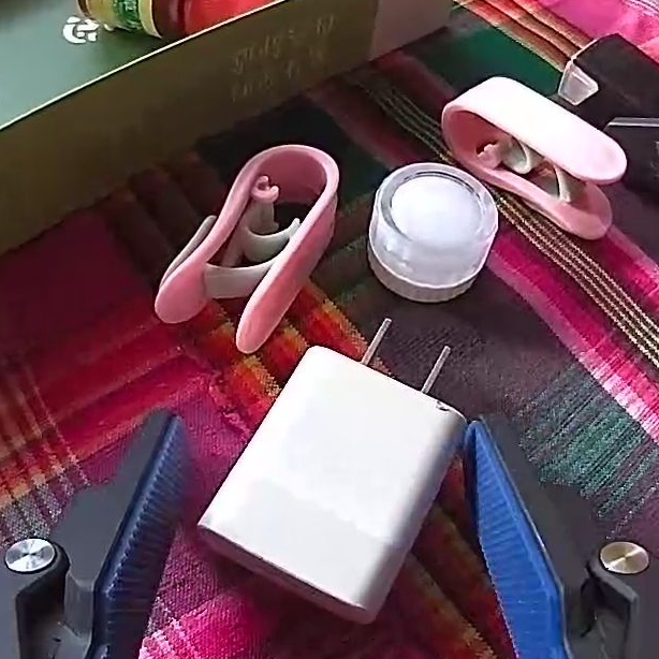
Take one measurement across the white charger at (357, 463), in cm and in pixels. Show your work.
Real size ≈ 3.1 cm
Edges: (266, 416), (432, 501)
Size in pixels = √((432 - 266)² + (501 - 416)²) = 186 px
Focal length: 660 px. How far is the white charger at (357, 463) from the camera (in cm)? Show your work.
Distance from the camera = focal length × real size / size in pixels = 660 × 3.1 / 186 = 11.0 cm
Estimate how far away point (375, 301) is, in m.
0.15
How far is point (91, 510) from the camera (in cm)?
8.6
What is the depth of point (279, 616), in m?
0.11
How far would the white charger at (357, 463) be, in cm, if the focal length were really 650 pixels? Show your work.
Distance from the camera = focal length × real size / size in pixels = 650 × 3.1 / 186 = 10.8 cm
